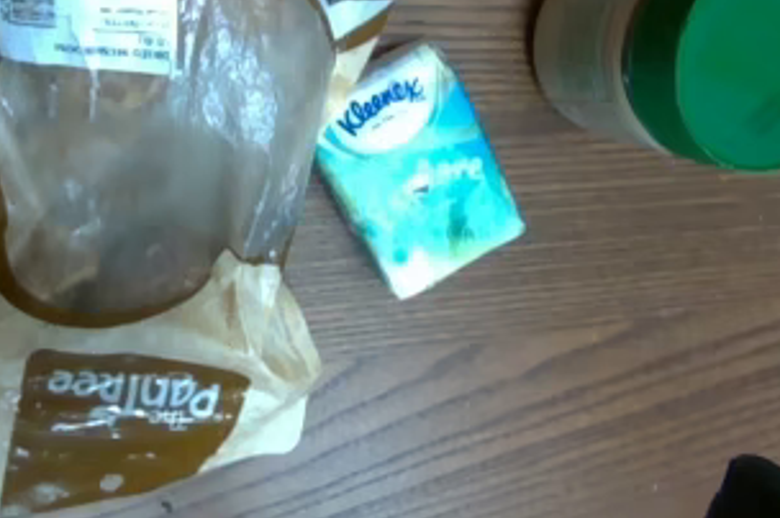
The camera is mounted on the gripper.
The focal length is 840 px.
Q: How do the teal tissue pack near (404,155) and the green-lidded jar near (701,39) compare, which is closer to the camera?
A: the green-lidded jar
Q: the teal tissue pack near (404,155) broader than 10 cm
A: no
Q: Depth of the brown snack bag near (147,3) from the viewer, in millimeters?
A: ~220 mm
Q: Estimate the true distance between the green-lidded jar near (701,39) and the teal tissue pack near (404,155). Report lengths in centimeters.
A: ~9.4 cm
